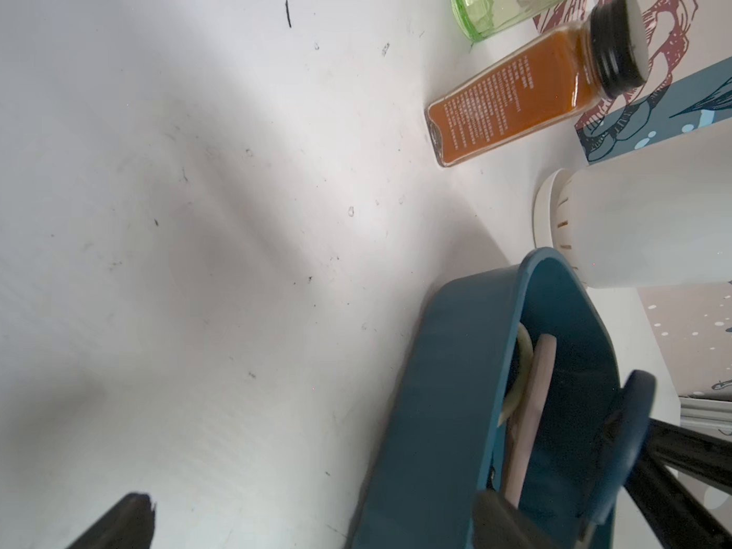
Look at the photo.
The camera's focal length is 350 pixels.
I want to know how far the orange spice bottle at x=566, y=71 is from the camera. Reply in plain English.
In this image, the depth of the orange spice bottle at x=566, y=71 is roughly 18.3 cm.

